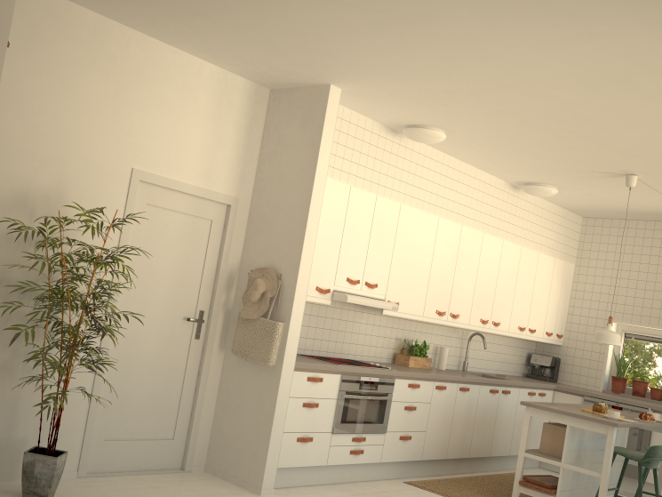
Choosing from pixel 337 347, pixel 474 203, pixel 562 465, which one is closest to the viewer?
pixel 562 465

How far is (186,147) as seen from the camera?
541 centimetres

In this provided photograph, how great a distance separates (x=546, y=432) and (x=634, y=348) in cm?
304

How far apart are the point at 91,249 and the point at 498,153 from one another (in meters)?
3.92

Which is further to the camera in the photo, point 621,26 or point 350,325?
point 350,325

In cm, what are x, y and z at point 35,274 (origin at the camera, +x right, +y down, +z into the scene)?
(-177, 15, 463)

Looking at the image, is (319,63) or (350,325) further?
(350,325)

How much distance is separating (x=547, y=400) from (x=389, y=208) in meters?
3.39

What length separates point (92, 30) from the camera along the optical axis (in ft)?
15.8

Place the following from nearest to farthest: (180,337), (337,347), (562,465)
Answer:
(180,337) → (562,465) → (337,347)

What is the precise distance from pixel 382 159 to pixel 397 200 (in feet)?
1.33

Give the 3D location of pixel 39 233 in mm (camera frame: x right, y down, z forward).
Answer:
(-1607, -84, 4269)

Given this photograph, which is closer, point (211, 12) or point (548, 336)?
point (211, 12)

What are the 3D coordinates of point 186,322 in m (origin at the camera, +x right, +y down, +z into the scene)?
(-1.04, 0.53, 5.58)

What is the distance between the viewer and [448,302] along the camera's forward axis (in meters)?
7.45

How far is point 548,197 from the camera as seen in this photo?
28.2 ft

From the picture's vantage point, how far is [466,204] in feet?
24.8

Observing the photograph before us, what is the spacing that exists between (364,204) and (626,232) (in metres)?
4.10

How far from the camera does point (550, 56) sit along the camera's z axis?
14.4 feet

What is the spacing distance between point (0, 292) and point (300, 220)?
6.77ft

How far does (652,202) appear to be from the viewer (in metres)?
7.92

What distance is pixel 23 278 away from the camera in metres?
4.58

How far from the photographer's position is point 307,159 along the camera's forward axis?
5603 millimetres
